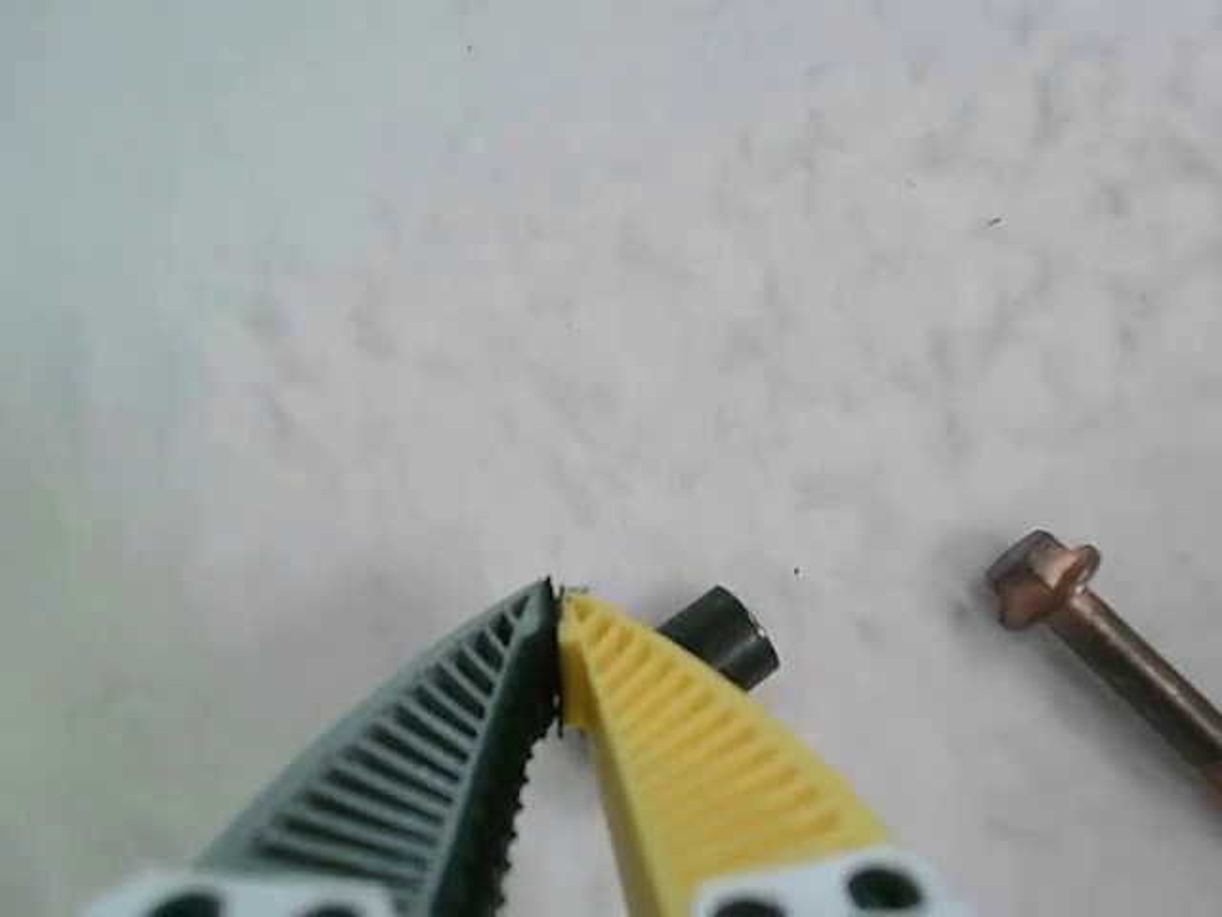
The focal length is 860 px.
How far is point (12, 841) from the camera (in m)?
0.157
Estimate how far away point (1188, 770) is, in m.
0.146
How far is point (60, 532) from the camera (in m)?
0.177
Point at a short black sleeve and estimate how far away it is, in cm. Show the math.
Pixel: (720, 637)
Opposite edges: (686, 606), (775, 668)
Apparent span = sqrt((775 - 686)**2 + (668 - 606)**2) = 108 px
Real span ~ 1.9 cm
Distance from the camera = focal length * real span / apparent span = 860 * 1.9 / 108 = 15.1 cm
